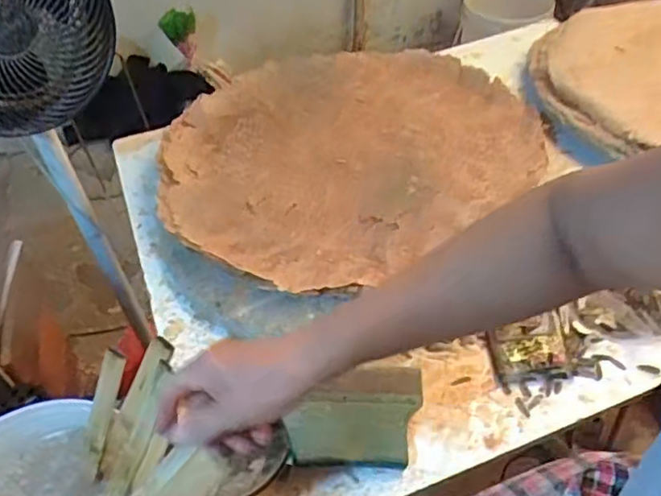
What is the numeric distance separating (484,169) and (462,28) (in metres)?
1.415

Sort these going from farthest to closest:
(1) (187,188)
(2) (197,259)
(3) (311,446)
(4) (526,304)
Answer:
(1) (187,188) > (2) (197,259) > (3) (311,446) > (4) (526,304)

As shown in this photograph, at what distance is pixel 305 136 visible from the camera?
40.68 inches

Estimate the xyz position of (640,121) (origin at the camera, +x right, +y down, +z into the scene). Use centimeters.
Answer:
(48.3, -19.8, 94.6)

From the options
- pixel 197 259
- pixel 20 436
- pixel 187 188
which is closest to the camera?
pixel 20 436

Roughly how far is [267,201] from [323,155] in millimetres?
140

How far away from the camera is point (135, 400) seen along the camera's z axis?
2.271 ft

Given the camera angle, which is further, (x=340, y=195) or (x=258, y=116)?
(x=258, y=116)

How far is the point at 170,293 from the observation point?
2.806ft

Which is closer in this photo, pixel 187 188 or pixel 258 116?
pixel 187 188

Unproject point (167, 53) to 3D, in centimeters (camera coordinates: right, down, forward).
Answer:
(-57.7, -69.0, 215.1)

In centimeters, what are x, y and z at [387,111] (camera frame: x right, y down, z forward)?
(9.9, -23.6, 105.0)

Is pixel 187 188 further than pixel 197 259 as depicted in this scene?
Yes

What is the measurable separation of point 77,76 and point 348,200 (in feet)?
1.429

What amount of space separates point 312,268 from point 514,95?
0.502m

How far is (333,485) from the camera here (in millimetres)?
643

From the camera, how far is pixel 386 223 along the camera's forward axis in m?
0.872

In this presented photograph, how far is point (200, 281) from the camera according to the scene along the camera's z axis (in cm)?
84.4

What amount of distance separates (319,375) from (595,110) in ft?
2.512

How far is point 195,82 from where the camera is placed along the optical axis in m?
2.111

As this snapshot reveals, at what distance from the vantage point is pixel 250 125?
1.083m

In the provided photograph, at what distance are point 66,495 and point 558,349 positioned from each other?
24.10 inches

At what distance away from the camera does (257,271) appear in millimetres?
812
